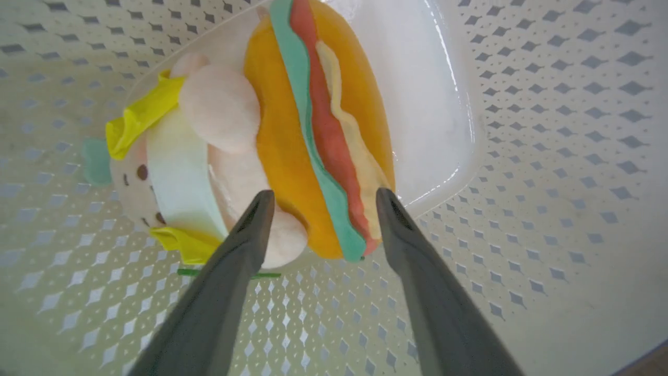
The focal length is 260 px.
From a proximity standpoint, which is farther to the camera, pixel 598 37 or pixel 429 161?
pixel 429 161

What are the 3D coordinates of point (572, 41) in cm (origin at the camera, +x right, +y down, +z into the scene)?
(10.7, -7.0, 10.9)

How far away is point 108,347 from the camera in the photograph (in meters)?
0.122

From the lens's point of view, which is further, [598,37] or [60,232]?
[60,232]

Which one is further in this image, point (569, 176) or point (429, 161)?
point (429, 161)

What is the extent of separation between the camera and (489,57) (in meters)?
0.149

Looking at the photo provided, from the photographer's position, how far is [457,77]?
0.547ft

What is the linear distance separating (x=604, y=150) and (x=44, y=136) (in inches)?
10.68

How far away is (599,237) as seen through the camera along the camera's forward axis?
0.104 meters

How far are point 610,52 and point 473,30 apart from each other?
7.0 centimetres

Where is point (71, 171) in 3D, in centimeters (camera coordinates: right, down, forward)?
(-14.3, -1.5, 13.8)

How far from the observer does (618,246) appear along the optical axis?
0.321ft

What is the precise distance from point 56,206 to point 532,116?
0.256 metres

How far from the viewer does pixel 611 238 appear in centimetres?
10.1

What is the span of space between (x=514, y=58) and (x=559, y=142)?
0.167 feet

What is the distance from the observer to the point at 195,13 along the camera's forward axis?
136 millimetres

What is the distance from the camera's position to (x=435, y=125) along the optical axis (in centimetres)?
18.1

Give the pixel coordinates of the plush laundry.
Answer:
(292,131)
